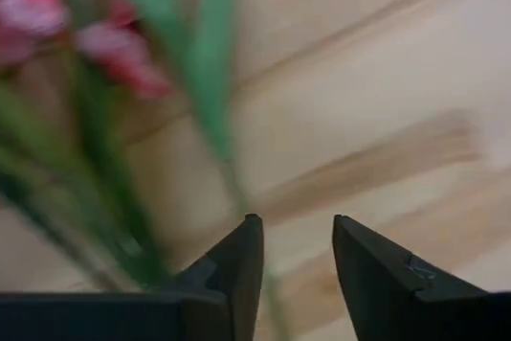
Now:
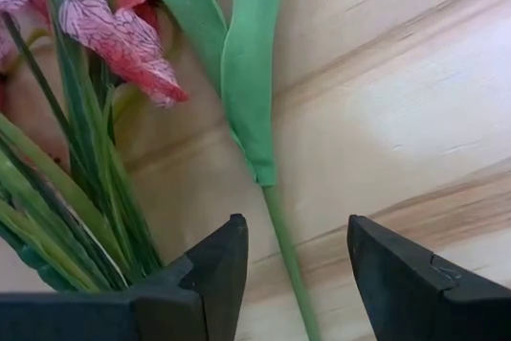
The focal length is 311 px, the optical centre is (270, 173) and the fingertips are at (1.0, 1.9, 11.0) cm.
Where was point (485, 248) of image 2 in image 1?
[393, 190]
